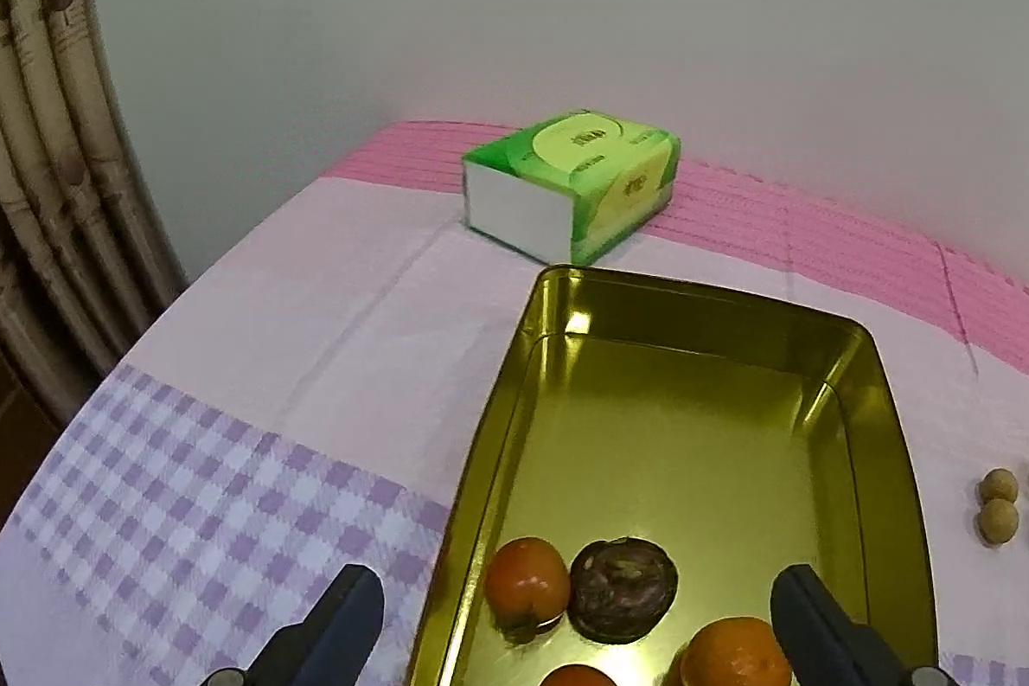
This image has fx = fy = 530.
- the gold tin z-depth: 10 inches
